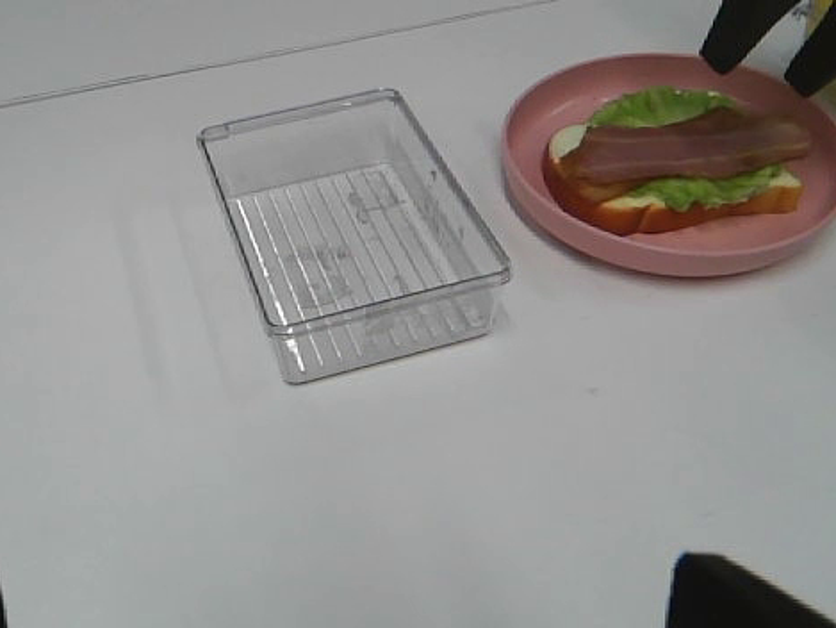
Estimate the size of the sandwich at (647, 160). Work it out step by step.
Actual span ≈ 15.9 cm
Opposite edges: (543, 177), (808, 135)
Apparent span = √((808 − 543)² + (177 − 135)²) = 268 px
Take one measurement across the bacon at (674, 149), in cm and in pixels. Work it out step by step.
Actual span ≈ 15.0 cm
Opposite edges: (568, 166), (804, 129)
Apparent span = √((804 − 568)² + (166 − 129)²) = 239 px
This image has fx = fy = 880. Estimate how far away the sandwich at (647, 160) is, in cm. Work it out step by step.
Depth = focal length × actual span / apparent span = 880 × 15.9 / 268 = 52.2 cm
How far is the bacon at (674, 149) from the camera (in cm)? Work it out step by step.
Depth = focal length × actual span / apparent span = 880 × 15.0 / 239 = 55.2 cm
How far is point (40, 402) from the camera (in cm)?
47.4
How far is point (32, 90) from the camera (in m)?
0.681
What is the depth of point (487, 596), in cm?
38.8
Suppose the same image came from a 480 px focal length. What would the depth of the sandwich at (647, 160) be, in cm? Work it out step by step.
Depth = focal length × actual span / apparent span = 480 × 15.9 / 268 = 28.5 cm
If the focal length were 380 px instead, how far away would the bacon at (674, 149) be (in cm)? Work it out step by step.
Depth = focal length × actual span / apparent span = 380 × 15.0 / 239 = 23.8 cm
